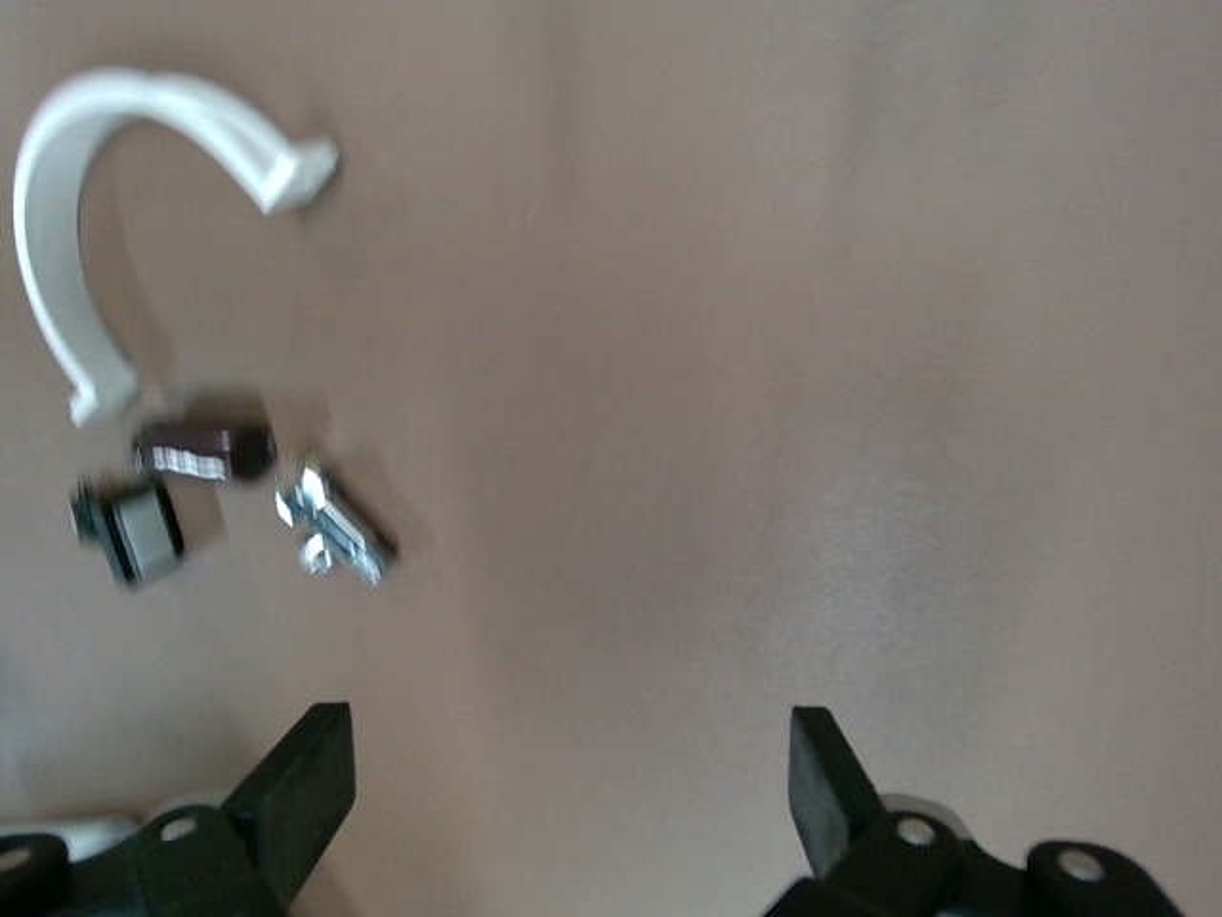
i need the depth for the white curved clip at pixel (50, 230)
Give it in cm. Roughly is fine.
34 cm.
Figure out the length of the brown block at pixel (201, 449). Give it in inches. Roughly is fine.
3 in.
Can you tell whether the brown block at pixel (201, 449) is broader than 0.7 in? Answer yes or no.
Yes.
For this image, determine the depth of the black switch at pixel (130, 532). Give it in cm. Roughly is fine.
39 cm.
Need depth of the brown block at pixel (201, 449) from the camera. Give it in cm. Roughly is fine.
34 cm.
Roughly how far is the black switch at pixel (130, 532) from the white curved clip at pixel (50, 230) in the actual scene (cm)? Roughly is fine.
15 cm.
